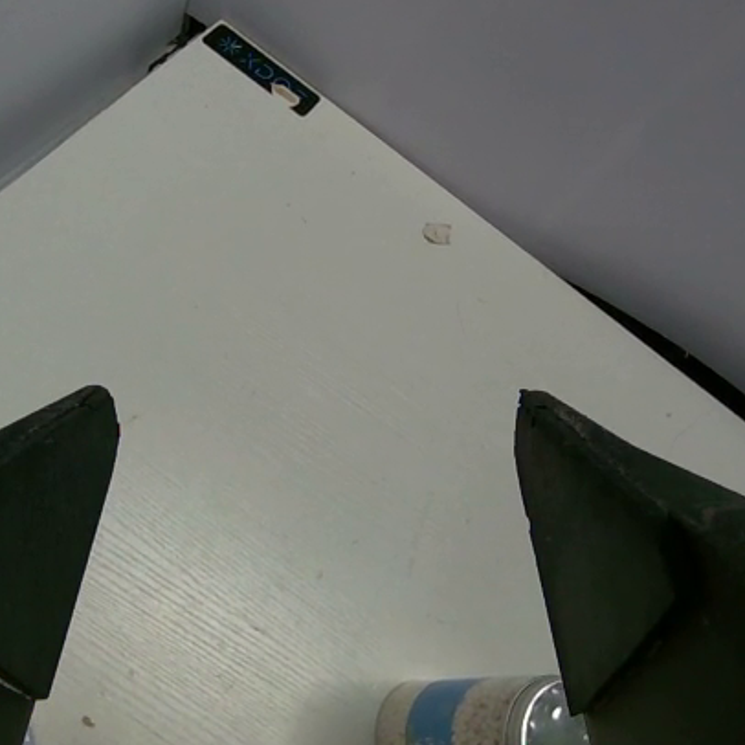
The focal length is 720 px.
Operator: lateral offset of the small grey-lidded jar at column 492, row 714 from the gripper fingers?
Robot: 7.6 centimeters to the right
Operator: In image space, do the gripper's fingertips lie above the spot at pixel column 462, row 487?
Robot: yes
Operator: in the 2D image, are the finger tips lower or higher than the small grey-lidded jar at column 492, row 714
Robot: higher
